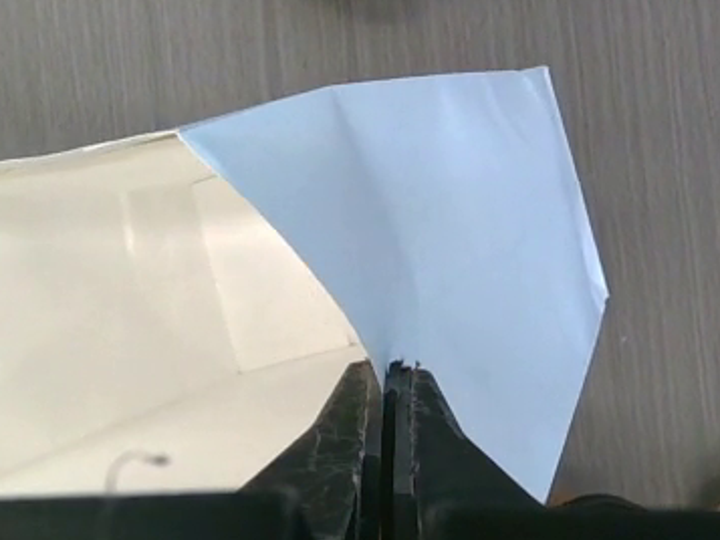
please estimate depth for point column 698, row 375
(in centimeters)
Somewhere near 50.7 centimeters.

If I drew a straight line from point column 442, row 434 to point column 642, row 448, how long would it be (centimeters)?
I get 43.7 centimeters.

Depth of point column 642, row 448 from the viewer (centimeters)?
I'd say 49.6 centimeters.

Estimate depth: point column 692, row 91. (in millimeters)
Its depth is about 518 millimeters.

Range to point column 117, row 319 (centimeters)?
Point column 117, row 319 sits about 40.3 centimeters away.

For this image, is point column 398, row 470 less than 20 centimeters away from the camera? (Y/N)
Y

